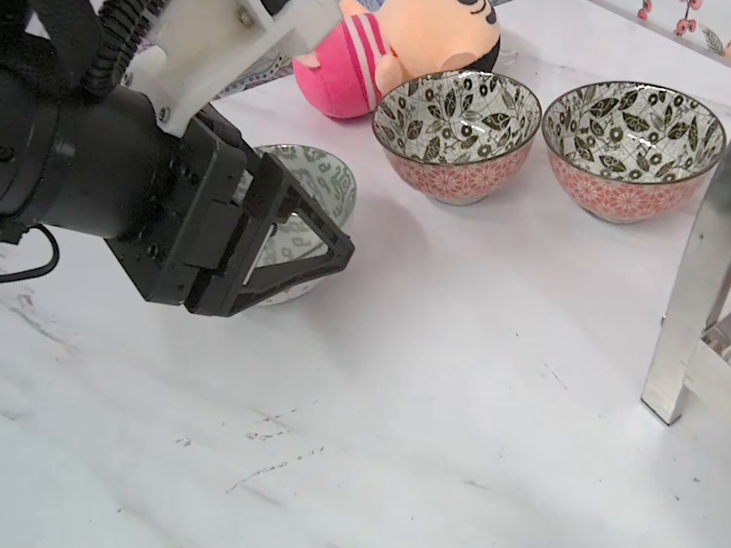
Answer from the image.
Q1. How far is the point at (397,94) from where the picture was taken in millimeters? No need to be exact. Leave out the unit.
A1. 425

Q2. Camera distance of the point at (118,466) in millimeters? No need to be exact. Leave out the unit.
A2. 317

Q3. Camera distance of the point at (165,477) in millimeters? No need to be exact. Leave out the unit.
A3. 306

